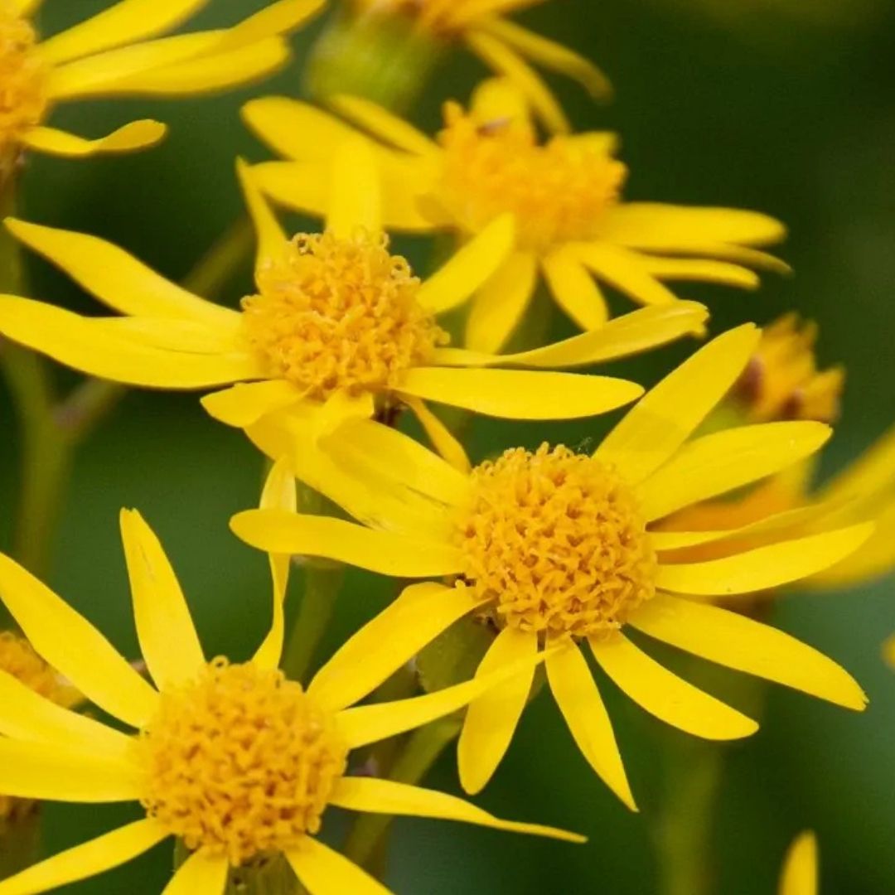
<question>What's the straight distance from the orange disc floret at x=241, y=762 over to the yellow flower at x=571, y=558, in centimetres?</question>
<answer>The distance is about 1.5 centimetres.</answer>
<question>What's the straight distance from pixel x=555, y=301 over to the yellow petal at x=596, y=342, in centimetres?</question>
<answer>The distance is about 1.9 centimetres.</answer>
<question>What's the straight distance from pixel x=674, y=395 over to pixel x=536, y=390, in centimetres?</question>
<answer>The distance is about 0.5 centimetres.</answer>
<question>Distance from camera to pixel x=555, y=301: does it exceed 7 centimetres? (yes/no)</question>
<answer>yes</answer>
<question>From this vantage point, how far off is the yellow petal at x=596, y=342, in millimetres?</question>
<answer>103 millimetres from the camera.</answer>
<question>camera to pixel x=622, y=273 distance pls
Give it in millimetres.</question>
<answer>119 millimetres from the camera.</answer>
